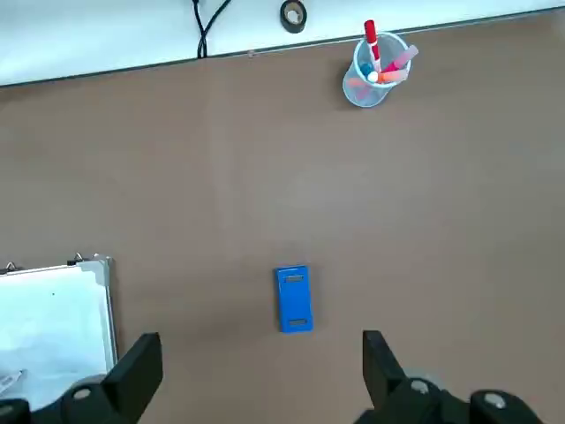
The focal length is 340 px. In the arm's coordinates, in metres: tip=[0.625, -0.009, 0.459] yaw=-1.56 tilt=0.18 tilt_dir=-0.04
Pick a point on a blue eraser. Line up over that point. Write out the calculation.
Blue eraser: at (293, 282)
Spot straight below the gripper: (277, 260)
Offset right in the image ≈ 0.027 m
Offset up in the image ≈ -0.033 m
Image right, in the arm's axes = (cos(yaw), sin(yaw)) = (cos(-1.56), sin(-1.56)) = (0.011, -1.000)
Image up, in the arm's axes = (-sin(yaw), cos(yaw)) = (1.000, 0.011)
Move = offset right × image right + offset up × image up = 0.027 × (0.011, -1.000) + (-0.033) × (1.000, 0.011) = (-0.033, -0.027) m
Goal = tip + move = (0.625, -0.009) + (-0.033, -0.027) = (0.592, -0.036) m
Distance to move = √((-0.033)² + (-0.027)²) = 0.043 m
Already lined up (within 0.02 m)? 0.043 ≥ 0.02, so no
